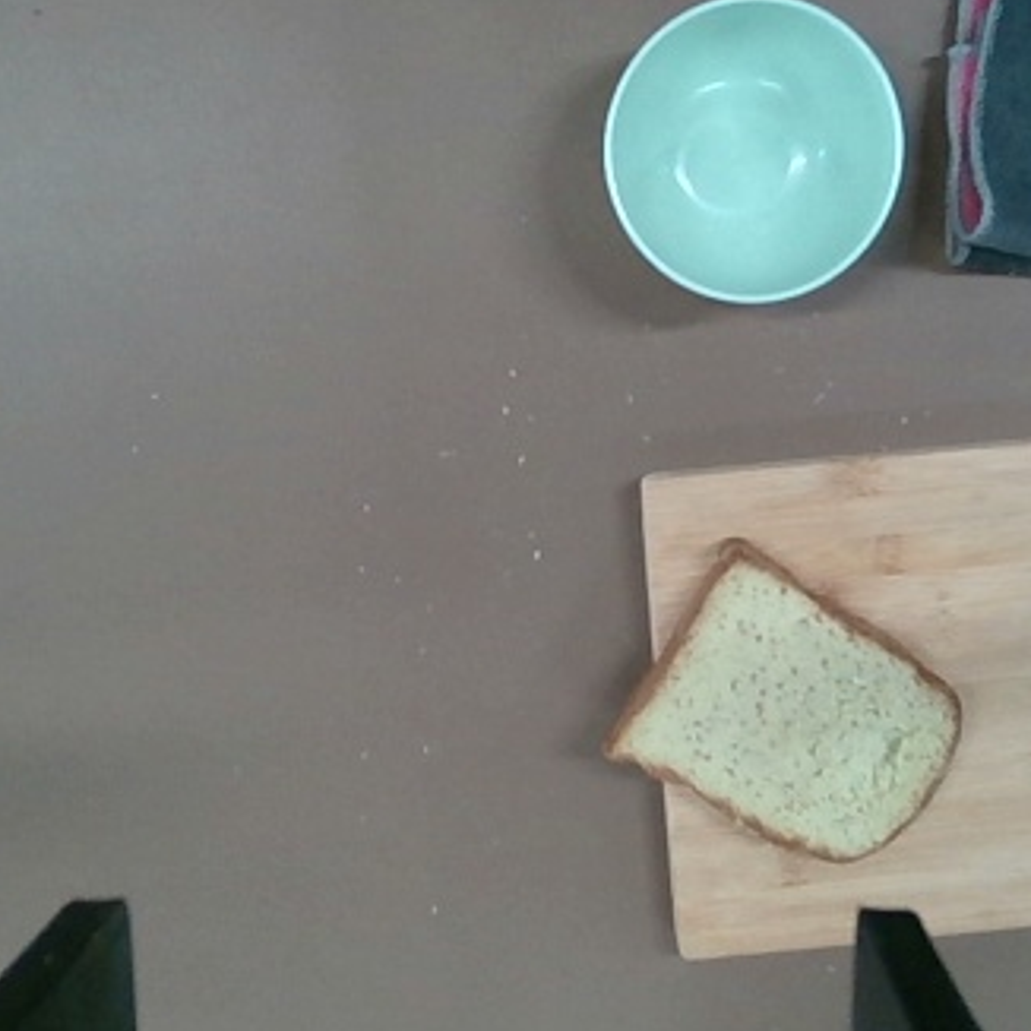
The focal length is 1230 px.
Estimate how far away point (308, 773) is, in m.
0.59
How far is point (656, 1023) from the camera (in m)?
0.61
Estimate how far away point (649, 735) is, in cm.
55.3
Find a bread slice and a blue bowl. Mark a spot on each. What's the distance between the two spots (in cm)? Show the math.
Bread slice: at (779, 706), depth ≈ 55.2 cm
Blue bowl: at (757, 115), depth ≈ 51.9 cm
Gap in the image plane ≈ 25.7 cm
Depth gap = 55.2 − 51.9 = 3.3 cm
Total distance = √(gap in the image plane² + depth gap²) = √(25.7² + 3.3²) = 25.9 cm
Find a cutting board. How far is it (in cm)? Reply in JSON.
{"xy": [969, 551], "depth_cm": 56.1}
